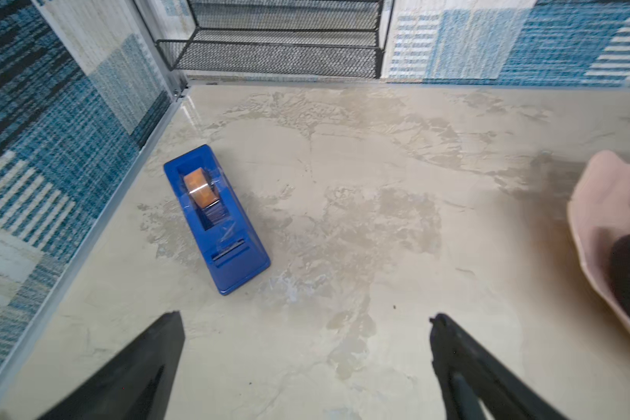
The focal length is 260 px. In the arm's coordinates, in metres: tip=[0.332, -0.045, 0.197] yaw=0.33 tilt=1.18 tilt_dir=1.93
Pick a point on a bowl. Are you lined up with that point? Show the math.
Bowl: pixel (605, 198)
Going straight down, the gripper lands at: (318, 381)
Error right in the image ≈ 0.319 m
Error up in the image ≈ 0.149 m
Image right, in the arm's axes = (cos(yaw), sin(yaw)) = (cos(0.33), sin(0.33)) = (0.946, 0.324)
Image up, in the arm's axes = (-sin(yaw), cos(yaw)) = (-0.324, 0.946)
Move = error right × image right + error up × image up = 0.319 × (0.946, 0.324) + 0.149 × (-0.324, 0.946) = (0.253, 0.244) m
Goal = tip + move = (0.332, -0.045) + (0.253, 0.244) = (0.585, 0.199) m
Length of the move = √(0.253² + 0.244²) = 0.351 m
Lined up (within 0.02 m)? 0.351 ≥ 0.02, so no
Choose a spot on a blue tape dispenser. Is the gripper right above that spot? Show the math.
Blue tape dispenser: pixel (216, 217)
Going straight down, the gripper lands at: (318, 381)
Error right in the image ≈ -0.107 m
Error up in the image ≈ 0.133 m
Image right, in the arm's axes = (cos(yaw), sin(yaw)) = (cos(0.33), sin(0.33)) = (0.946, 0.324)
Image up, in the arm's axes = (-sin(yaw), cos(yaw)) = (-0.324, 0.946)
Move = error right × image right + error up × image up = -0.107 × (0.946, 0.324) + 0.133 × (-0.324, 0.946) = (-0.144, 0.091) m
Goal = tip + move = (0.332, -0.045) + (-0.144, 0.091) = (0.188, 0.046) m
Length of the move = √((-0.144)² + 0.091²) = 0.170 m
Lined up (within 0.02 m)? 0.170 ≥ 0.02, so no
